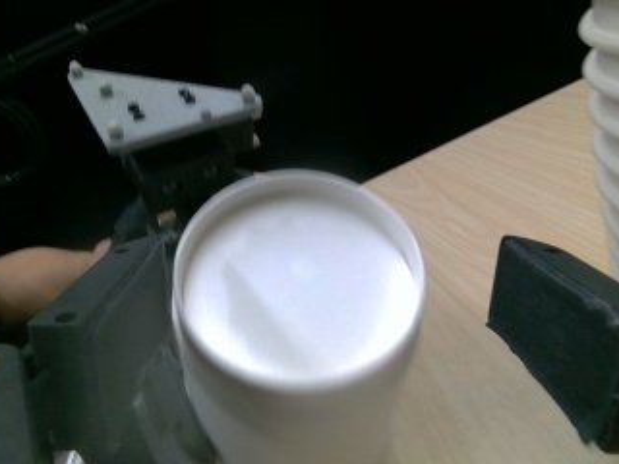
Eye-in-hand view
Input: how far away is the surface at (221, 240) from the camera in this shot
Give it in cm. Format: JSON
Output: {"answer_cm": 12.2}
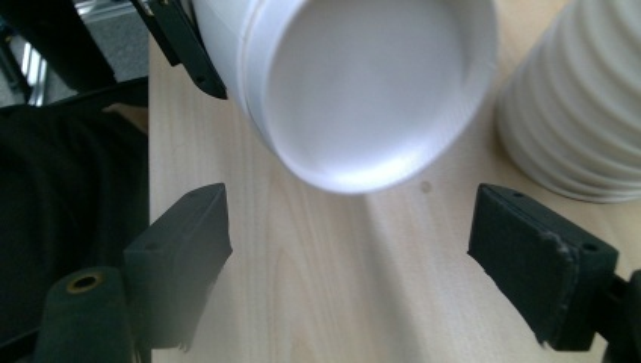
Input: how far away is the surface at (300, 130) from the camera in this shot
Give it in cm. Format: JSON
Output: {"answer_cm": 8.1}
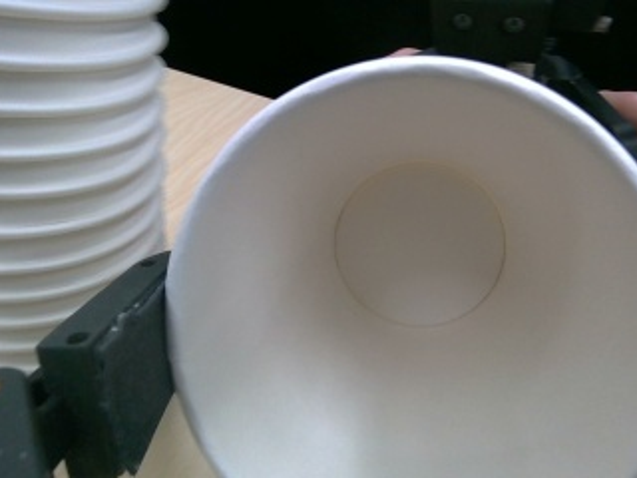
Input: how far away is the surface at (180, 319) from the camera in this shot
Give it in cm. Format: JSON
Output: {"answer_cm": 7.8}
